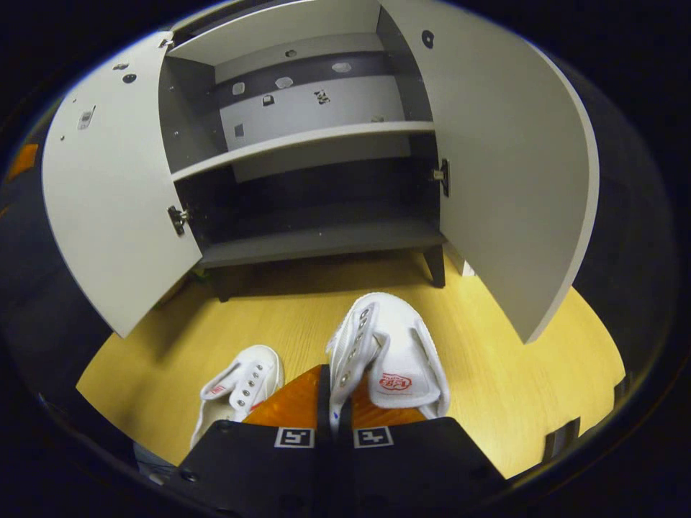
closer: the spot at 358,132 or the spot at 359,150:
the spot at 358,132
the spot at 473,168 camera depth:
20.7 centimeters
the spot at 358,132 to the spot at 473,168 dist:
16.3 centimeters
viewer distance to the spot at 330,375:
12.1 centimeters
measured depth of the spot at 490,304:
35.4 centimeters
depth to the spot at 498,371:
23.3 centimeters
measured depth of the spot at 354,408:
8.6 centimeters
